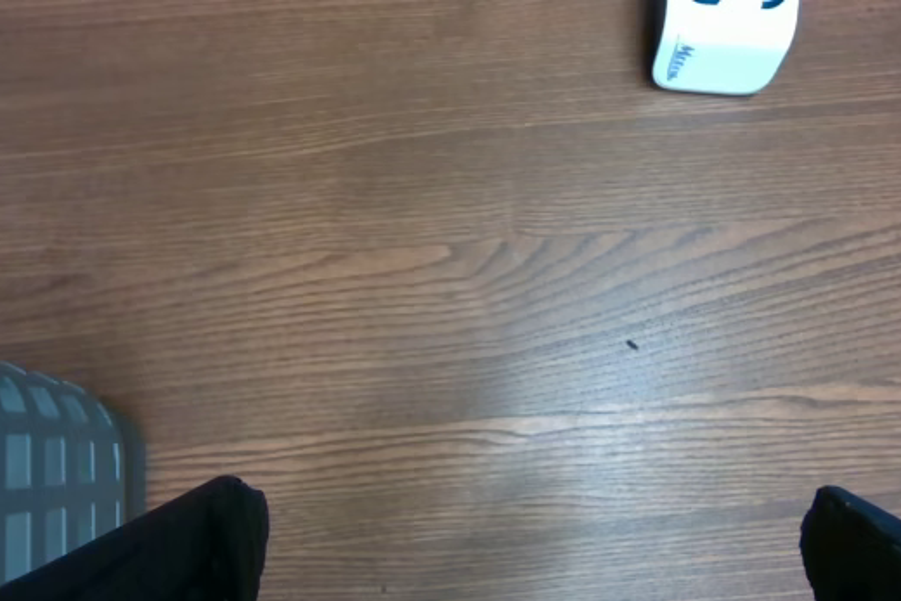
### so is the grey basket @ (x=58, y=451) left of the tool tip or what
yes

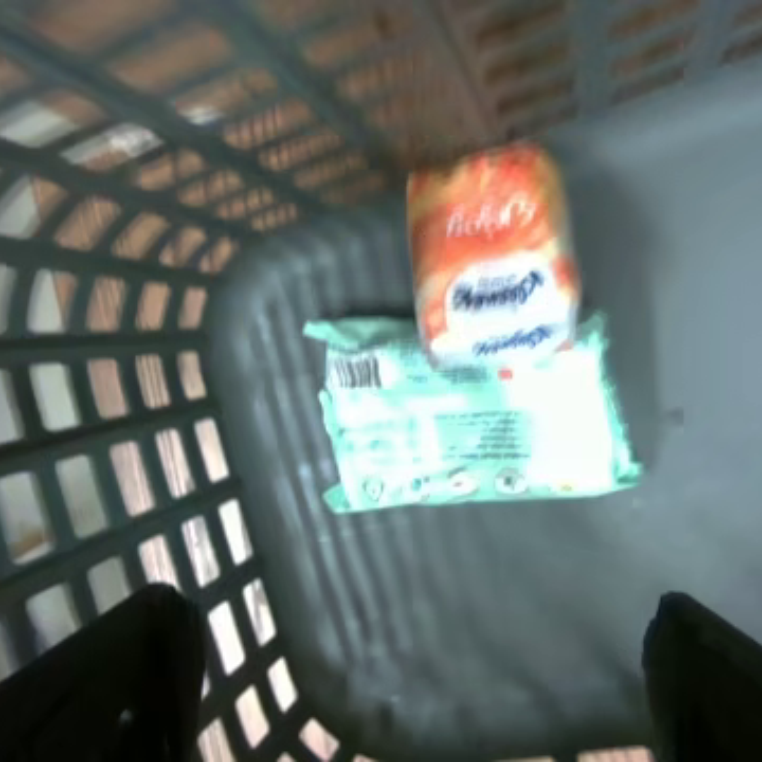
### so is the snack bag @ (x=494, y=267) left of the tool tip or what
no

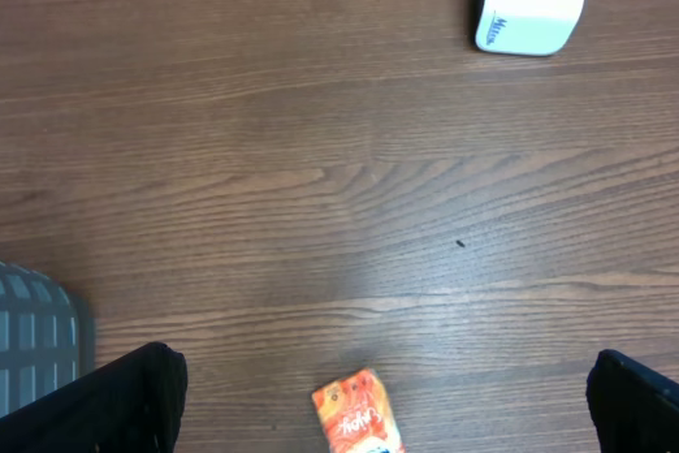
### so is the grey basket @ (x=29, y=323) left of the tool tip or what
yes

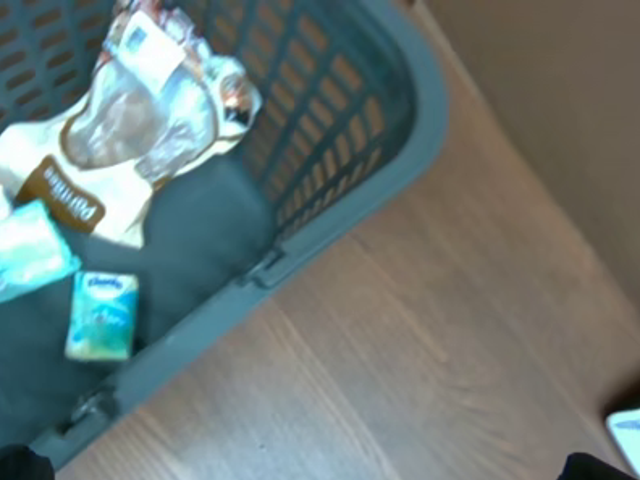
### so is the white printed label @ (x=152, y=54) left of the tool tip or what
yes

